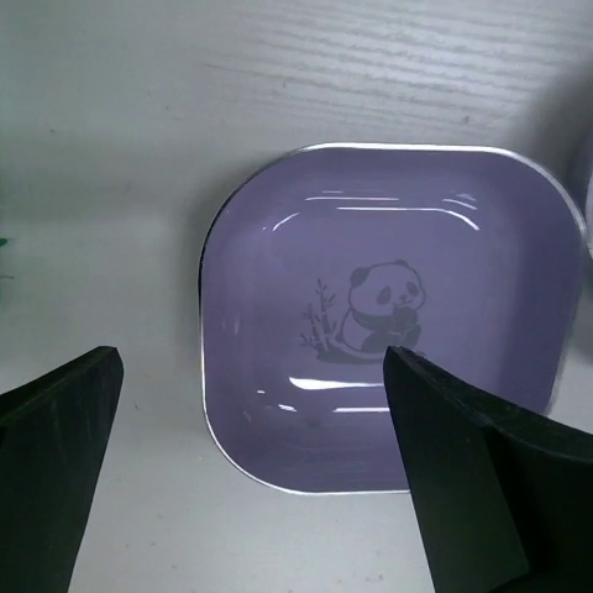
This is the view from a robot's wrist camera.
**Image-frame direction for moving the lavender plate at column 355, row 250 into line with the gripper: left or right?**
Left.

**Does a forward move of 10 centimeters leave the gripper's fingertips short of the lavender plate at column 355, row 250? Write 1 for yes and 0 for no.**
0

